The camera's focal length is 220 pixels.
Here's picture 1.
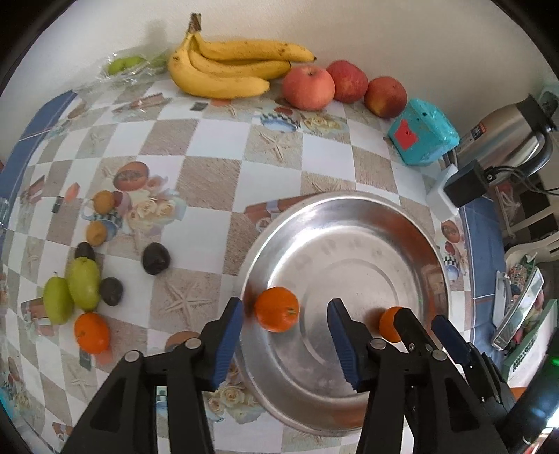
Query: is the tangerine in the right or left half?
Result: right
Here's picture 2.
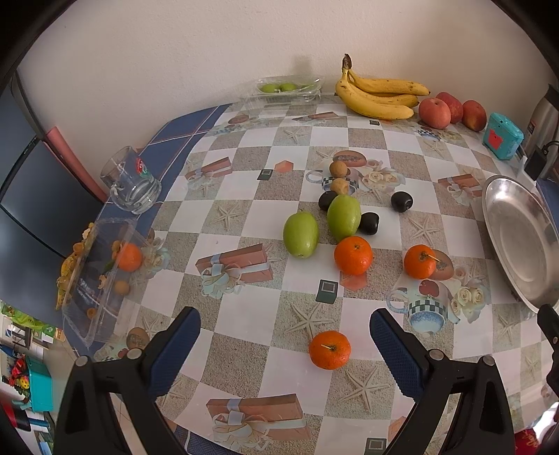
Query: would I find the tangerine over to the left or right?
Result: right
